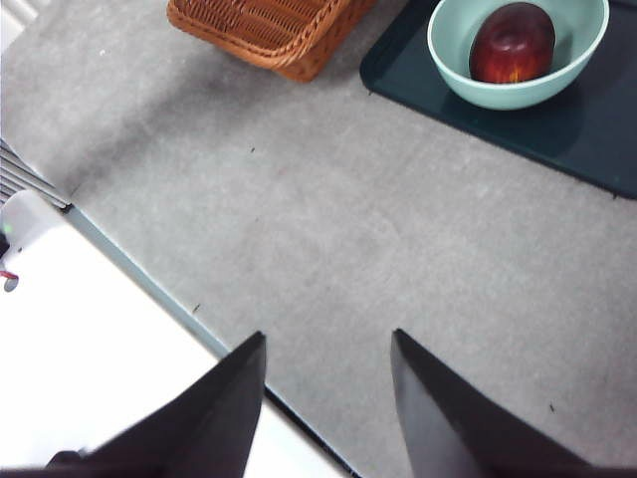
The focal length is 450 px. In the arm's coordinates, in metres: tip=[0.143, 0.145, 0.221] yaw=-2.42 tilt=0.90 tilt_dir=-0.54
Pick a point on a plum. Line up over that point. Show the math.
Plum: pixel (513, 42)
Going straight down, the gripper lands at: (435, 417)
Error right in the image ≈ 0.085 m
Error up in the image ≈ 0.233 m
Image right, in the arm's axes = (cos(yaw), sin(yaw)) = (cos(-2.42), sin(-2.42)) = (-0.751, -0.661)
Image up, in the arm's axes = (-sin(yaw), cos(yaw)) = (0.661, -0.751)
Move = error right × image right + error up × image up = 0.085 × (-0.751, -0.661) + 0.233 × (0.661, -0.751) = (0.090, -0.231) m
Goal = tip + move = (0.143, 0.145) + (0.090, -0.231) = (0.233, -0.086) m
Distance to move = √(0.090² + (-0.231)²) = 0.248 m
Lined up already (within 0.02 m)? 0.248 ≥ 0.02, so no
